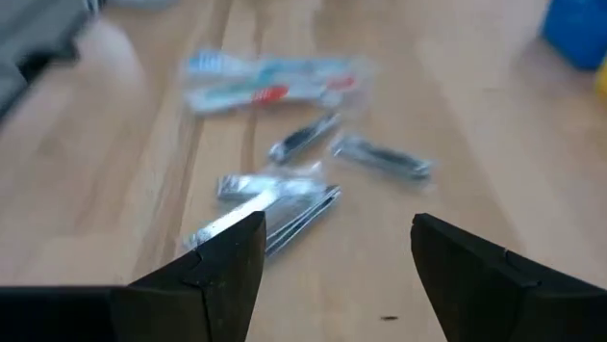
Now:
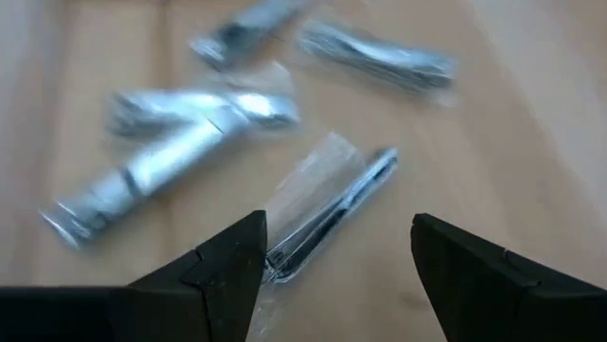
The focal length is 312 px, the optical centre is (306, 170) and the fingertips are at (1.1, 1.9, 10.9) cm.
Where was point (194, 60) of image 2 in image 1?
[266, 158]
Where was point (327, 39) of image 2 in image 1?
[350, 147]
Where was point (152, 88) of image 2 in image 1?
[241, 174]
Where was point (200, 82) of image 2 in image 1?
[268, 171]
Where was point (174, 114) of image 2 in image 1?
[253, 189]
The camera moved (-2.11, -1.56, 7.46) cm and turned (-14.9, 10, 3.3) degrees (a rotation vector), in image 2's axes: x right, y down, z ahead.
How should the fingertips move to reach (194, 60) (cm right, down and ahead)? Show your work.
Match in image 1: (266, 158)
Lens distortion: small
Without the rotation = (266, 158) rotated by (14.9, -10, -3.3) degrees = (202, 76)
Disparity in y = 76 - 60 = 16 px
Pixels from centre = 76 - 170 = -94 px
Depth = (focal length * move down - pixels from centre * move ahead) / disparity = (312 * (-1.56) - (-94) * 7.46) / 16 = (-486.72 - (-701.24)) / 16 = 214.52 / 16 = 13.4 cm
Right of the camera = (x - centre x) * depth / focal length = (194 - 306) * 13.4 / 312 = -4.8 cm
Down from the camera = (y - centre y) * depth / focal length = (60 - 170) * 13.4 / 312 = -4.7 cm
From the fingertips = (right, down, depth) - fingertips = (-4.8, -4.7, 13.4) - (1.1, 1.9, 10.9) = (-5.9, -6.6, 2.5) cm
Between the fingers? no
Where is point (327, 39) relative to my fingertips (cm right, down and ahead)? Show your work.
Match in image 1: (350, 147)
Lens distortion: small
Without the rotation = (350, 147) rotated by (14.9, -10, -3.3) degrees = (292, 61)
Disparity in x = 292 - 327 = -35 px
Pixels from centre = 292 - 306 = -14 px
Depth = (focal length * move right - pixels from centre * move ahead) / disparity = (312 * (-2.11) - (-14) * 7.46) / (-35) = (-658.32 - (-104.44)) / (-35) = -553.88 / (-35) = 15.8 cm
Right of the camera = (x - centre x) * depth / focal length = (327 - 306) * 15.8 / 312 = 1.1 cm
Down from the camera = (y - centre y) * depth / focal length = (39 - 170) * 15.8 / 312 = -6.6 cm
From the fingertips = (right, down, depth) - fingertips = (1.1, -6.6, 15.8) - (1.1, 1.9, 10.9) = (0.0, -8.5, 4.9) cm
Between the fingers? no
